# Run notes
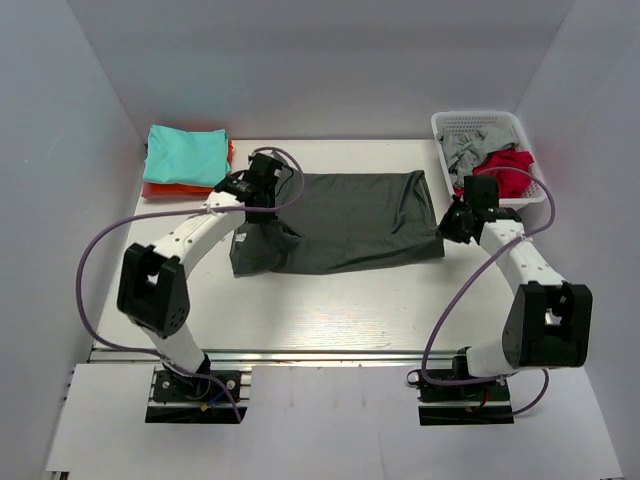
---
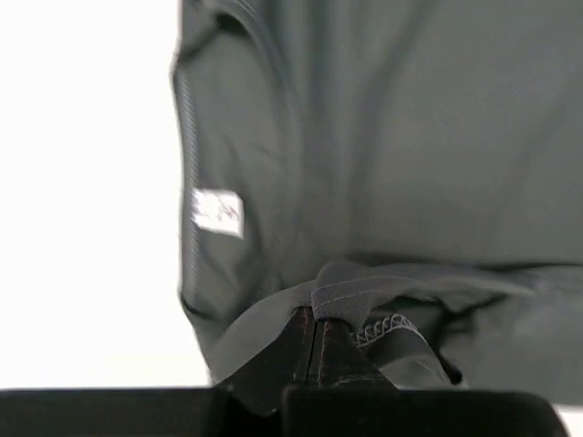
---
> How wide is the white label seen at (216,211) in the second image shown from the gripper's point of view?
The white label seen at (216,211) in the second image shown is roughly 3.0 centimetres across.
